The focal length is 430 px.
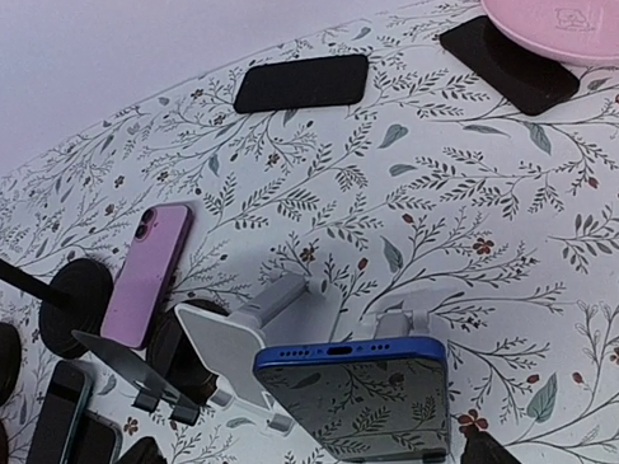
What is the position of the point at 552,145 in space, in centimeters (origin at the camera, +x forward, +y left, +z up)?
(31.6, -20.1, 7.2)

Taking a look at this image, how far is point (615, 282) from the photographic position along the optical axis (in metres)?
0.250

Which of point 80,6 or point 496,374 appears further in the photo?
point 80,6

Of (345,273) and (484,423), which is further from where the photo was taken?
(345,273)

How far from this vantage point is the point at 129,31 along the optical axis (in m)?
0.469

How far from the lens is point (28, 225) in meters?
0.539

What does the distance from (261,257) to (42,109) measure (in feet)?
1.489

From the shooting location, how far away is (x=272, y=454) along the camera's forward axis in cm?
28.2

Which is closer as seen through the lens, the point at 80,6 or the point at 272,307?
the point at 272,307

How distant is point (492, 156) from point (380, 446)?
241 mm

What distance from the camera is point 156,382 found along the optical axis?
28.2 cm

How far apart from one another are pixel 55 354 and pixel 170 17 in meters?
0.406

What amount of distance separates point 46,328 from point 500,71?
0.532 m

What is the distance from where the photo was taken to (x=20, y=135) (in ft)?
1.919

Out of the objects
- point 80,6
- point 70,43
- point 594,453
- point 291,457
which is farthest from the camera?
point 70,43

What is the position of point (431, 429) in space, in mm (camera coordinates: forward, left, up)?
(186, -58, -93)

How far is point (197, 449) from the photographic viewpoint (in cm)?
30.2

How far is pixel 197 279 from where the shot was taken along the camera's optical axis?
379mm

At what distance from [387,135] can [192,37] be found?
0.288 m

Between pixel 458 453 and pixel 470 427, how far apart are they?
0.060 feet

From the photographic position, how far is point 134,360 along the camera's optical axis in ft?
0.844

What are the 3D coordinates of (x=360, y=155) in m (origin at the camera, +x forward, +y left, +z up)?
(0.379, -0.045, 0.068)

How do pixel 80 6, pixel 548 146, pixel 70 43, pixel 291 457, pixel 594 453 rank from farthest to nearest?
pixel 70 43 > pixel 80 6 > pixel 548 146 > pixel 291 457 > pixel 594 453
